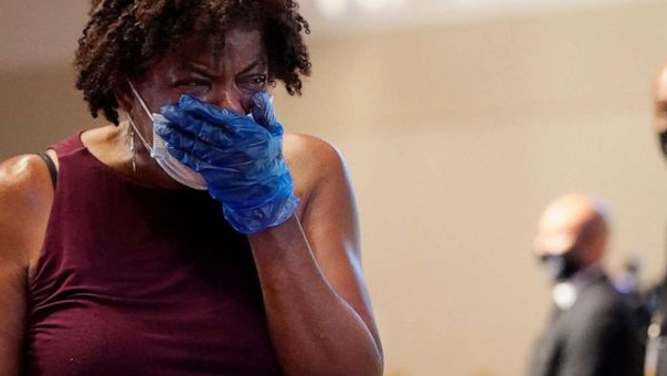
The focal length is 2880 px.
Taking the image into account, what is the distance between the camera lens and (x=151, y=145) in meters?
2.93

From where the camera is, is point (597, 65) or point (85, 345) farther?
point (597, 65)

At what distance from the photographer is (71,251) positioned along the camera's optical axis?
291cm

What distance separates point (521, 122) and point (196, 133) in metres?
16.4

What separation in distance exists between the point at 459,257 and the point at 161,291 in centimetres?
1619

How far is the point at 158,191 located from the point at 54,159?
0.41 ft

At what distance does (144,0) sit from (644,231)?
15.3 m

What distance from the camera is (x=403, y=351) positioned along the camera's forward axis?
1920 centimetres

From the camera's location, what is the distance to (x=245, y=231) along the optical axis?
2821 millimetres

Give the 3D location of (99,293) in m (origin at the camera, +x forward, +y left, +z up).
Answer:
(2.88, 0.23, -0.11)

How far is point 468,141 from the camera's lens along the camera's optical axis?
63.0 feet

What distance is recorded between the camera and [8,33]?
812 inches

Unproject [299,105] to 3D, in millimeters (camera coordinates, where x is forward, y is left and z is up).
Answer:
(19936, 233, 568)

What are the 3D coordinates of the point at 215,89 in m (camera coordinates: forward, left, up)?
(2.82, 0.11, 0.10)

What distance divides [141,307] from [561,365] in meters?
6.19

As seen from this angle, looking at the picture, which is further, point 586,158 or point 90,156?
point 586,158

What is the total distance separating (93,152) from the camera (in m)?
3.08

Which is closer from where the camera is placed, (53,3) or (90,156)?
(90,156)

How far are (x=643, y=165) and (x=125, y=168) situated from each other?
15.3 metres

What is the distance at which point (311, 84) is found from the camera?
19.7 m

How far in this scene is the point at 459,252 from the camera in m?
19.0
